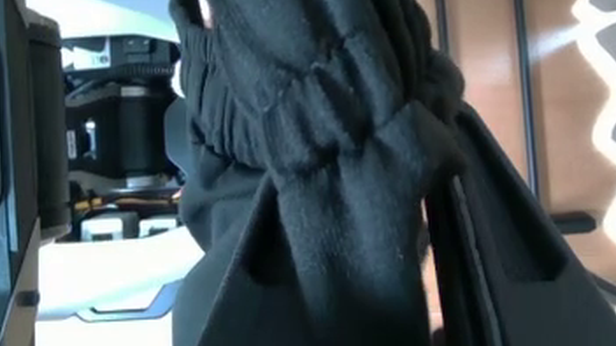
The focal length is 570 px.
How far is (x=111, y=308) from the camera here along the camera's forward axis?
1033 mm

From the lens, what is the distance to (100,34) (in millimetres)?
963

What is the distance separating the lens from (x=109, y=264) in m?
1.000

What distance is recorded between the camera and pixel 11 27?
37.1 centimetres

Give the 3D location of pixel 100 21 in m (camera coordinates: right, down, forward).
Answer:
(-0.349, -0.257, 0.956)

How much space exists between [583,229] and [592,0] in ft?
1.580

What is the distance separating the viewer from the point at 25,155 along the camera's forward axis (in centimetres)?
39.5

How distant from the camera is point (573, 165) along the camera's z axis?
1.178m

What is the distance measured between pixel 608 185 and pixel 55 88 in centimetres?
111.0

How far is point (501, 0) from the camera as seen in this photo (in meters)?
1.159

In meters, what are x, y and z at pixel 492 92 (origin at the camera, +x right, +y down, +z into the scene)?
(0.393, -0.173, 1.173)

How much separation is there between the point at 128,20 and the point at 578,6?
91.2 cm

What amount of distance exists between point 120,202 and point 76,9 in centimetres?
35.4

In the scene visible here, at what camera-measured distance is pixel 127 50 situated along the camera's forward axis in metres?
0.981

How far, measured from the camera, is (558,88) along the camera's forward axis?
117.0 centimetres

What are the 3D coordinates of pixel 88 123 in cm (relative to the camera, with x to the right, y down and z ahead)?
(-37.4, -8.6, 98.5)

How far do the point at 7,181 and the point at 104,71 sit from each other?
67.2cm
